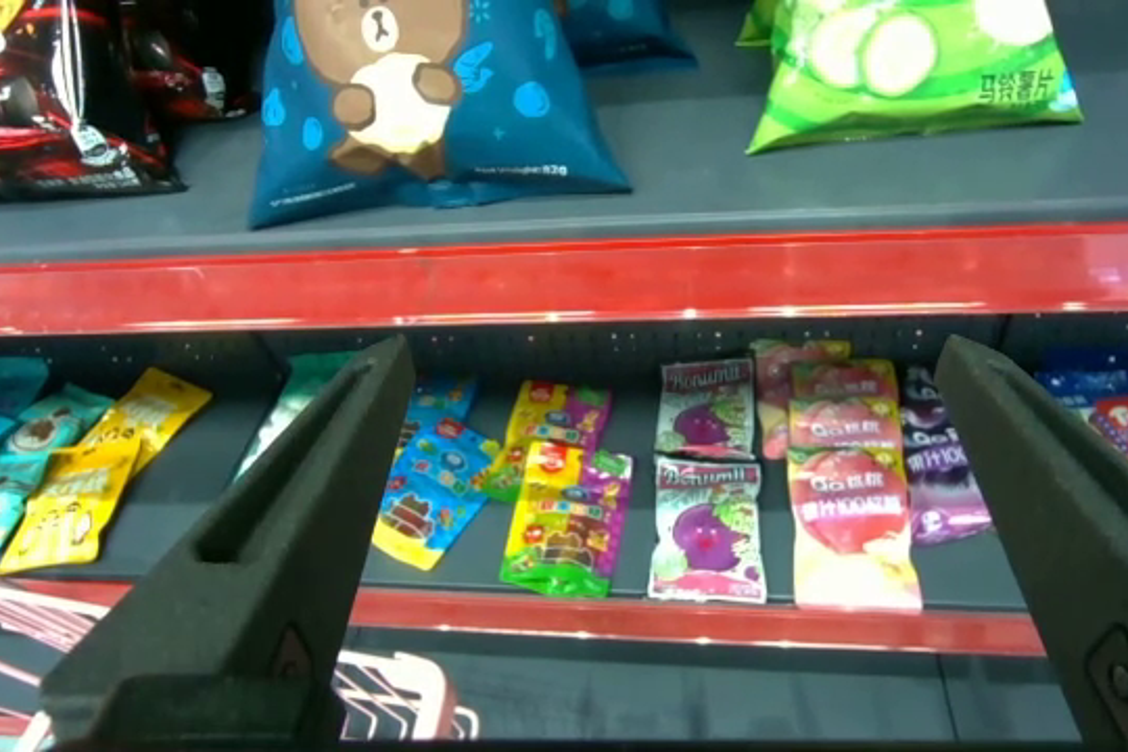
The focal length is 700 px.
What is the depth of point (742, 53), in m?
0.464
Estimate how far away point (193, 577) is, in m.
0.076
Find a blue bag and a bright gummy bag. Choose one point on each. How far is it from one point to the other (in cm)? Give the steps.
Blue bag: at (427, 113), depth ≈ 32.7 cm
Bright gummy bag: at (901, 65), depth ≈ 34.6 cm
Offset in the image plane ≈ 23.2 cm
Depth offset = 34.6 - 32.7 = 1.9 cm
Total distance = √(offset in the image plane² + depth offset²) = √(23.2² + 1.9²) = 23.3 cm
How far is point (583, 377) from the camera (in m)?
0.828
